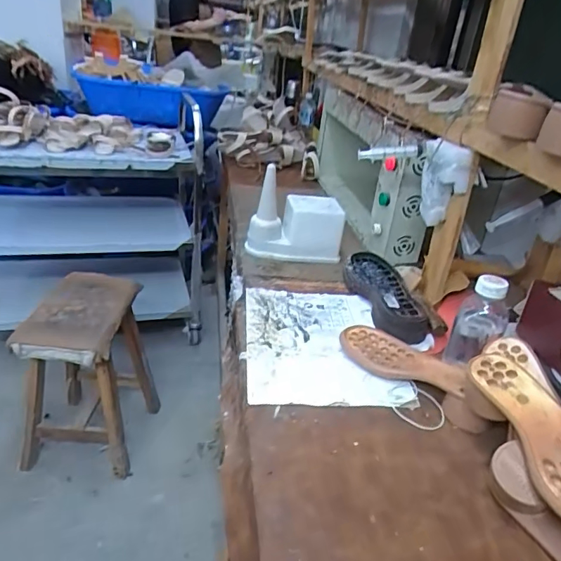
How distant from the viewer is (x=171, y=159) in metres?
1.467

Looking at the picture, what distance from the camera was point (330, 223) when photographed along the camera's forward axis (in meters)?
0.988

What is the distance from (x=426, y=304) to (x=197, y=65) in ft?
5.002

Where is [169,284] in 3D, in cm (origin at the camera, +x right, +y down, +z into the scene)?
(-42.2, 1.5, 180.6)

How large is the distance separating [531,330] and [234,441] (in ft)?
1.685

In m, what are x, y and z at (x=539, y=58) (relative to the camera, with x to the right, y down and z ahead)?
(0.522, -0.447, 0.955)

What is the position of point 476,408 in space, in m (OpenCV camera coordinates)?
(0.240, 0.156, 0.578)

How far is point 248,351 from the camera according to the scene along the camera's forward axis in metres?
0.706

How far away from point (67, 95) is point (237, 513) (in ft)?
6.568

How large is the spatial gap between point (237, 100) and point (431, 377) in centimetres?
231.6

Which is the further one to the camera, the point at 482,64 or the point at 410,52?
the point at 410,52

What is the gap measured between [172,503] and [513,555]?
999mm

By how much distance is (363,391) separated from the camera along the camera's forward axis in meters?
0.658

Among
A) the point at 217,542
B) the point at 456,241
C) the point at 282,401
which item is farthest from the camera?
the point at 217,542

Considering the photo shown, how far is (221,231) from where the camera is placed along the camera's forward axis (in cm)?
216.3

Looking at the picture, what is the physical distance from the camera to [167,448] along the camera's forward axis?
1.404 meters

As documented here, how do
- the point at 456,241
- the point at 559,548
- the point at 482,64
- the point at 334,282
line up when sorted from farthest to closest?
the point at 334,282 → the point at 456,241 → the point at 482,64 → the point at 559,548

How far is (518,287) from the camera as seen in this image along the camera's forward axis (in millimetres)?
942

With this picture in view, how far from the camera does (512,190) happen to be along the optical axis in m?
1.071

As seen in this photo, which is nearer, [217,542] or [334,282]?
[334,282]

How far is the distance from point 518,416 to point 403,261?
538 millimetres

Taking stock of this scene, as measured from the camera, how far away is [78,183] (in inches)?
76.58

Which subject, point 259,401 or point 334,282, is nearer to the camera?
point 259,401
